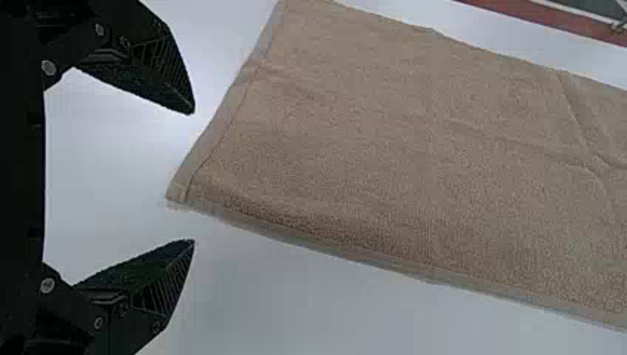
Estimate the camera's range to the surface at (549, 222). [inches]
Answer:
~11.2 inches
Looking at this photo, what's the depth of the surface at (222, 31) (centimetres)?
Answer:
~33.9 centimetres
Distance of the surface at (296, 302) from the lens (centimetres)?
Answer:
~20.8 centimetres
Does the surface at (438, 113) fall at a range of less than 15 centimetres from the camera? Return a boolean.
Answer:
False
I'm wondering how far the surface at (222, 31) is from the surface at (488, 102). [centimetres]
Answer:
~30.7 centimetres
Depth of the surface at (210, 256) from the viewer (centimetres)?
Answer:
~21.3 centimetres
